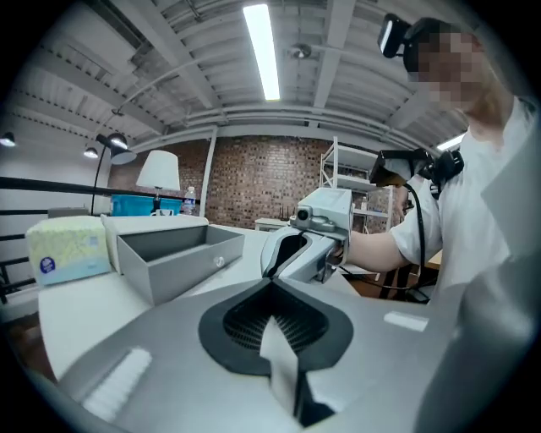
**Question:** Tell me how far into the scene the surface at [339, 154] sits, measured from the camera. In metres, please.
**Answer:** 1.64 meters

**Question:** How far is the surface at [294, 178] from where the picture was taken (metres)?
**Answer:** 2.17 meters

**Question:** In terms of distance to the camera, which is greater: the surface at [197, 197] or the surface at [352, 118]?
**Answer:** the surface at [197, 197]

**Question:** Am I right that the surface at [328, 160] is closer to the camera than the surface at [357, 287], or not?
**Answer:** no

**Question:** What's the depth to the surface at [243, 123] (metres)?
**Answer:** 2.20 meters

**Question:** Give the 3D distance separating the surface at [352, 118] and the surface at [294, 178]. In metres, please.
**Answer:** 1.44 meters

